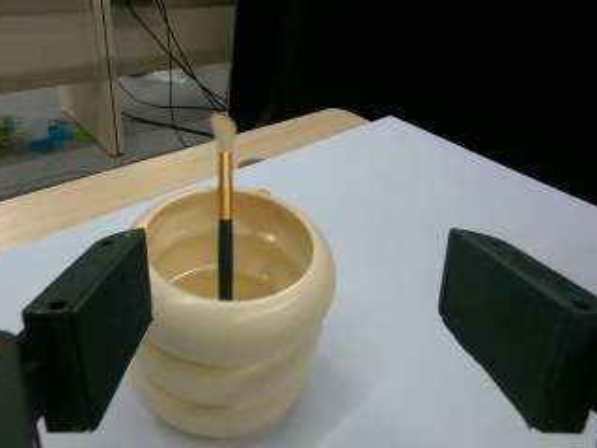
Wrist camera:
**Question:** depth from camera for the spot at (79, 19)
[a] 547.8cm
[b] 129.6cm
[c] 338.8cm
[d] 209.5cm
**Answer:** b

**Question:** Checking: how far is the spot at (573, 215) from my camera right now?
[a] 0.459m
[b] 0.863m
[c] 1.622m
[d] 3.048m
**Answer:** a

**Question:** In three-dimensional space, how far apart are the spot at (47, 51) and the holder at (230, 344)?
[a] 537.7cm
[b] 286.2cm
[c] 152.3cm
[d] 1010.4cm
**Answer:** c

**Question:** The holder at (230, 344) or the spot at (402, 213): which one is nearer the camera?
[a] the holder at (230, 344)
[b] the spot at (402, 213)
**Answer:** a

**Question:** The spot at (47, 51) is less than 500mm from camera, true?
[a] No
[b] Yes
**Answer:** a

